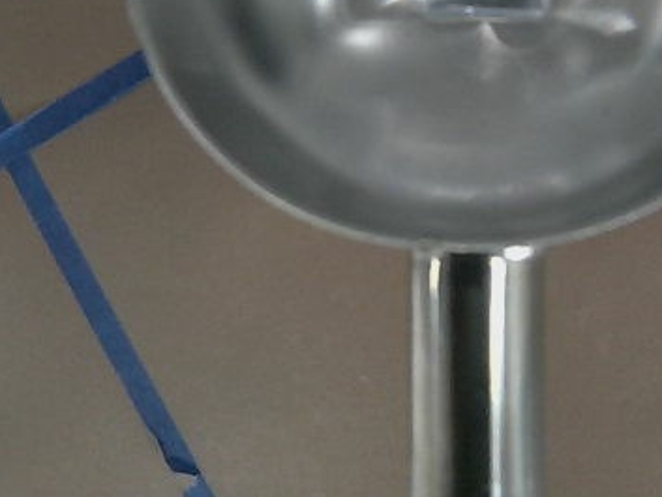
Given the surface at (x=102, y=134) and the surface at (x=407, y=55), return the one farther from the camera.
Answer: the surface at (x=102, y=134)
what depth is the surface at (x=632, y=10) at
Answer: about 124 mm
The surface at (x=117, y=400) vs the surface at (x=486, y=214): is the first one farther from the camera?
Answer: yes
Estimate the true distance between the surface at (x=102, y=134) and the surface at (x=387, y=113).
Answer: about 181 mm
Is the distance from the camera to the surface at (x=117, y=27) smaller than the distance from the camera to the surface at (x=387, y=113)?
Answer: no
